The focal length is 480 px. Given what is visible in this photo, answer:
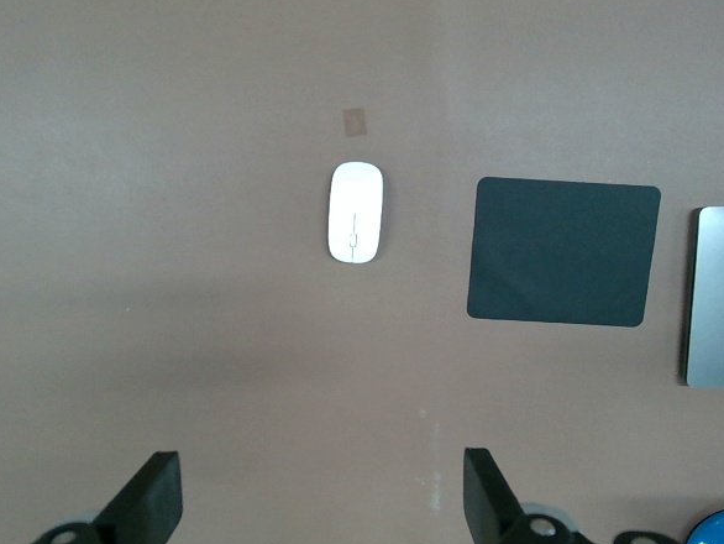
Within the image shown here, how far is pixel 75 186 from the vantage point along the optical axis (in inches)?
21.49

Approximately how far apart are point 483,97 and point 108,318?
50.5 cm

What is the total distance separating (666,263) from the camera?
1.800 ft

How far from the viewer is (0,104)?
21.04 inches

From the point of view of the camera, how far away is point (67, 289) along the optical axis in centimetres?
56.2

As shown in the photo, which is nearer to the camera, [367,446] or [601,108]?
[601,108]

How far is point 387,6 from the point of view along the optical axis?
1.693ft

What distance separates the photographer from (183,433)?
0.585m

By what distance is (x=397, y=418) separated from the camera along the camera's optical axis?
579 millimetres

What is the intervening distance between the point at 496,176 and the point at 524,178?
0.032 meters

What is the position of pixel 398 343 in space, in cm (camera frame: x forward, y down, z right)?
(56.6, 8.4, 4.3)

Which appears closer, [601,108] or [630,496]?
[601,108]

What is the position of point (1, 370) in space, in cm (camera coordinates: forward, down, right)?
(57.7, 12.1, -44.4)

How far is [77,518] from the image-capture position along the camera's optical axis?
0.602 m

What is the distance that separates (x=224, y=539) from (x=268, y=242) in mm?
386

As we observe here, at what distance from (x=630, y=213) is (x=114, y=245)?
0.595m

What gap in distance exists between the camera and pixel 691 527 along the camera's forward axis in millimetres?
593

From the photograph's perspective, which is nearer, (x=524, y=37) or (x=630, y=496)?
(x=524, y=37)

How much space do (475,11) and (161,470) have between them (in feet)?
1.767

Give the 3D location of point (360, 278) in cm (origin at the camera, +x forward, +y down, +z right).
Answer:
(55.7, 0.8, -0.2)

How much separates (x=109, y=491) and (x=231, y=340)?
260 mm
